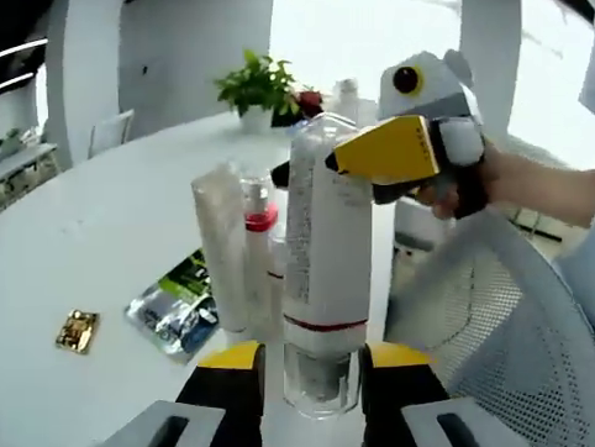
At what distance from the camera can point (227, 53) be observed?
6.904 ft

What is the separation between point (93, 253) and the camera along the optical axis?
1.141 ft

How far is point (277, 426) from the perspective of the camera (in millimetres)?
177

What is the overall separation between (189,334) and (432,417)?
0.264 m

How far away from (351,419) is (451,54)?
32.0cm

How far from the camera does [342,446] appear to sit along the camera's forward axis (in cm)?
16.1

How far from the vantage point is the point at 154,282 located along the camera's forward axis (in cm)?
31.3

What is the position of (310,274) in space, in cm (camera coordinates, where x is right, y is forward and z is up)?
(0.4, 8.9, -1.8)

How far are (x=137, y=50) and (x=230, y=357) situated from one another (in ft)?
11.671

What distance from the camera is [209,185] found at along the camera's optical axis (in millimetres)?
153

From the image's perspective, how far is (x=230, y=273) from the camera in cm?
19.1

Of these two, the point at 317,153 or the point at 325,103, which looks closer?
the point at 317,153

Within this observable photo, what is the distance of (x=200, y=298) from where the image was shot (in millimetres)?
295

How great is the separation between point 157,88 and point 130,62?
2.106 feet

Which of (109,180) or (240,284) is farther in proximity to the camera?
(109,180)

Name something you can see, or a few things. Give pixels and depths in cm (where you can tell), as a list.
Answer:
- clear bottle [326,261]
- white tube [221,243]: 17.3 cm

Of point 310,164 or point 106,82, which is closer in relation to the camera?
point 310,164

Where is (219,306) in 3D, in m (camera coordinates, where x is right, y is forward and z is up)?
(-0.068, 0.212, -0.072)
